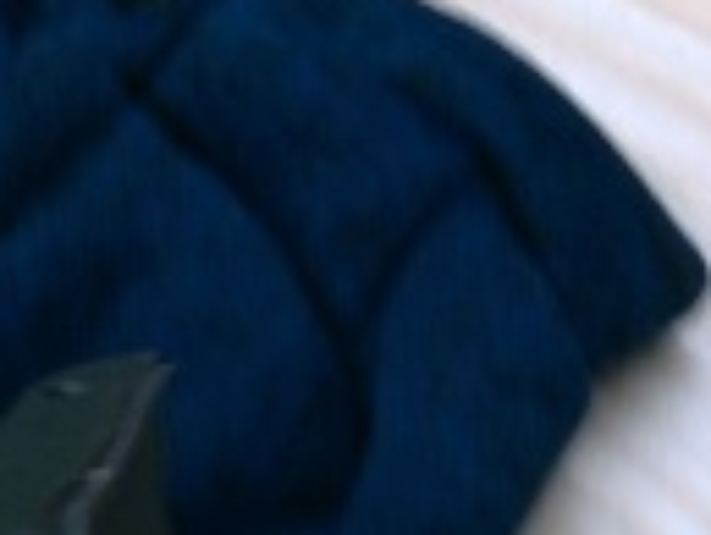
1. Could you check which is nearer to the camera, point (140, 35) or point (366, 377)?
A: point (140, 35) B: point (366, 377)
B
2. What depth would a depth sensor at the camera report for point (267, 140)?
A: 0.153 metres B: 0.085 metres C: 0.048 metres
A
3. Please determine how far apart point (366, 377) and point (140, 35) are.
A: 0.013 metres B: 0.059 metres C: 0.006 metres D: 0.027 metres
B
